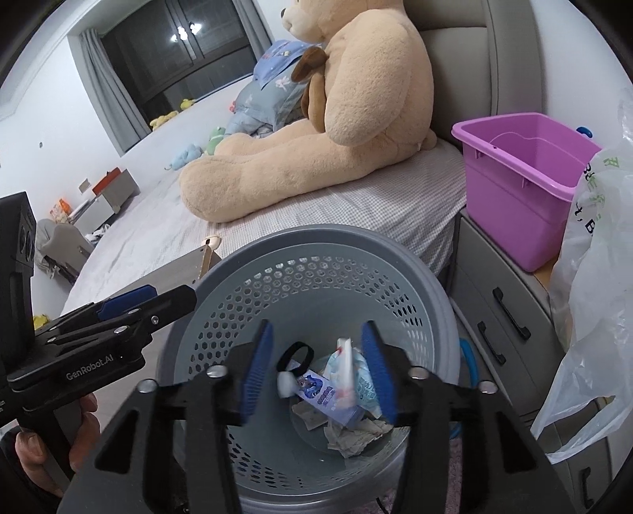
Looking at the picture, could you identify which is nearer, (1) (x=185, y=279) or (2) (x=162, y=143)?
(1) (x=185, y=279)

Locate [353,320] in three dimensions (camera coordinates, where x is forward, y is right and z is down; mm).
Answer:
(320, 49, 75)

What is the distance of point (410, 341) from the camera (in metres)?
0.225

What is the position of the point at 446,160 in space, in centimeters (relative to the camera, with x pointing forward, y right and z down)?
(48.6, 31.0, -25.1)

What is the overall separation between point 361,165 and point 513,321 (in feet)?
1.459

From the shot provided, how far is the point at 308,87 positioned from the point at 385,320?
2.188 feet

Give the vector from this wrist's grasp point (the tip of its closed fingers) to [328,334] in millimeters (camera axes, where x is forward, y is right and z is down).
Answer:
(231, 16, 69)

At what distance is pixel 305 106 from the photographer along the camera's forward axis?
0.629 metres

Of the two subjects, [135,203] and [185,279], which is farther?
[135,203]

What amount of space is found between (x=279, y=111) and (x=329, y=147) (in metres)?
0.514

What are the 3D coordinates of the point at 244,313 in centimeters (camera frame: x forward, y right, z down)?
(29.4, -9.1, 6.1)

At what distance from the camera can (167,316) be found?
0.394 feet

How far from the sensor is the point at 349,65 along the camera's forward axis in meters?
0.293

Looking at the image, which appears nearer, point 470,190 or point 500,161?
point 500,161

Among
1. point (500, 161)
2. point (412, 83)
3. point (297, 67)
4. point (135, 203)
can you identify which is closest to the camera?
point (500, 161)

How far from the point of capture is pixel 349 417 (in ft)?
0.851

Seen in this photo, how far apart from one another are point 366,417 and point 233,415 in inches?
10.84

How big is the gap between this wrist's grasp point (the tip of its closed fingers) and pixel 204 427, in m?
0.086

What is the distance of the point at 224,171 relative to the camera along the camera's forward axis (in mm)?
523

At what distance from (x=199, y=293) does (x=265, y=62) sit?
45.53 inches

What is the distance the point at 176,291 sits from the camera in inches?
5.18

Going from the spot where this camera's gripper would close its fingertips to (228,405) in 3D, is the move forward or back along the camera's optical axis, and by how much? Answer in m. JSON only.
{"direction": "back", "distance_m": 0.066}

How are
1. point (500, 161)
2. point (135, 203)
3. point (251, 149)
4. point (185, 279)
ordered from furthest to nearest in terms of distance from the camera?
point (135, 203), point (251, 149), point (185, 279), point (500, 161)

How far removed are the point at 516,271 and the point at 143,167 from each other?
2.242 meters

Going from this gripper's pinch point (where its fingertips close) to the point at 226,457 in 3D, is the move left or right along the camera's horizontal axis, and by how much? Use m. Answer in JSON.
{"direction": "left", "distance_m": 0.024}

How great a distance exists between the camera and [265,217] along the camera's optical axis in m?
0.573

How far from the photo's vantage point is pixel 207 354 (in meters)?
0.247
